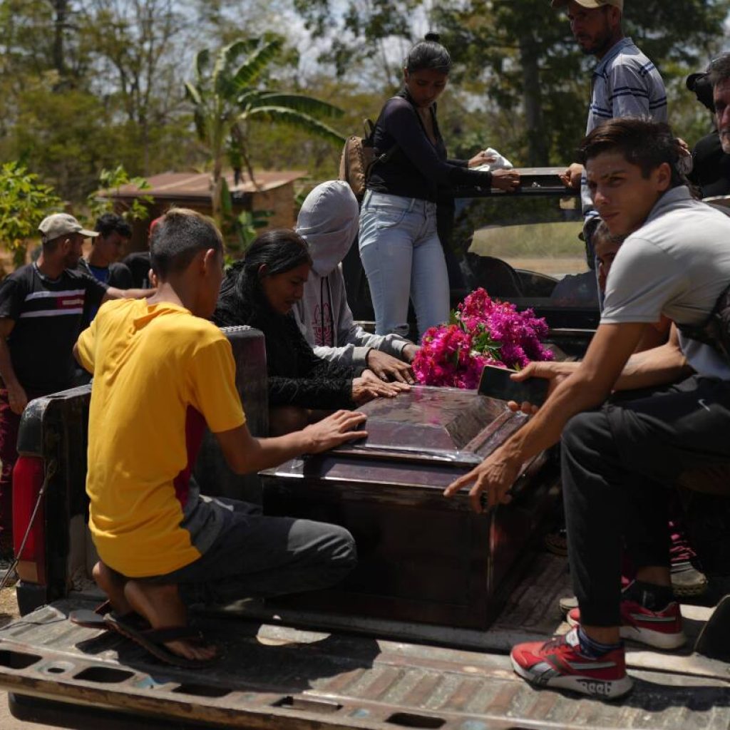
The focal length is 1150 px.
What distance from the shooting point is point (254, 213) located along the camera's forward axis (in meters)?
21.5

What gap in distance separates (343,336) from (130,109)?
1337 inches

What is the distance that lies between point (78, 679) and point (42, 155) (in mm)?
31003

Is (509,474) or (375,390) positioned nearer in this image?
(509,474)

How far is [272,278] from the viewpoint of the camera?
13.4 feet

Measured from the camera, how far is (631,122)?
2.97 m

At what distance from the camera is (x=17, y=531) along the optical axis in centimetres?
332

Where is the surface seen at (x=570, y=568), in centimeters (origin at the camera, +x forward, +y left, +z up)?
(293, -52, -52)

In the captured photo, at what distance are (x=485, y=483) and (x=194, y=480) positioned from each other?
86 centimetres

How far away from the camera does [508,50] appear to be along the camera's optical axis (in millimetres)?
26266

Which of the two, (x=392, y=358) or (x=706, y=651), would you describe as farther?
(x=392, y=358)

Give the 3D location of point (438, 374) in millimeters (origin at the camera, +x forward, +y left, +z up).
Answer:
(4180, -266, -35)

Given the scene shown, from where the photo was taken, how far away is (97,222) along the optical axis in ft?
26.1

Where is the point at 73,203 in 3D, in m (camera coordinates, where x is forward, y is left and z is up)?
(33.44, 8.49, 4.71)

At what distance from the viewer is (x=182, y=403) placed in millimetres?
3018

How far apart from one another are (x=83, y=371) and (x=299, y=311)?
2401mm

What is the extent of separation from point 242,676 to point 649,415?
1212 mm

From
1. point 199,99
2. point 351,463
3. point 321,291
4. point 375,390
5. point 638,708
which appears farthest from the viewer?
point 199,99

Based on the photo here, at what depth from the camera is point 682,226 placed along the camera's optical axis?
2824mm

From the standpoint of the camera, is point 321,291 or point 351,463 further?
point 321,291

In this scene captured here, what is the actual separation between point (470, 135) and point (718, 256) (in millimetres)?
28402

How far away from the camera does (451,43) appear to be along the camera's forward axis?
82.5 ft

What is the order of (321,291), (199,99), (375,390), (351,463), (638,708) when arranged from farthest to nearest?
1. (199,99)
2. (321,291)
3. (375,390)
4. (351,463)
5. (638,708)
